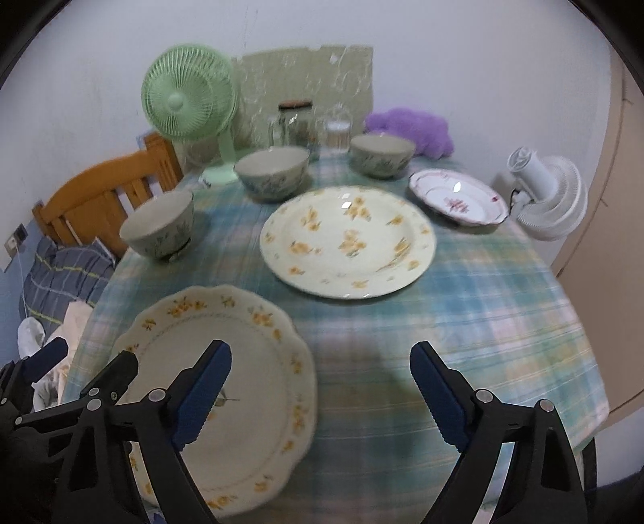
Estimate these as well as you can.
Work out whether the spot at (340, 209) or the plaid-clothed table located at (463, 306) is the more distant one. spot at (340, 209)
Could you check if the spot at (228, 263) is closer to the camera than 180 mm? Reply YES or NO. NO.
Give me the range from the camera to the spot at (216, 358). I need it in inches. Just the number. 3.8
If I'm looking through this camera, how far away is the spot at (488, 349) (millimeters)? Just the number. 199
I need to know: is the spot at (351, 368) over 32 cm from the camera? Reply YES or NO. NO.
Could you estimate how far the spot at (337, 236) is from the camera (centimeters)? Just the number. 31.6
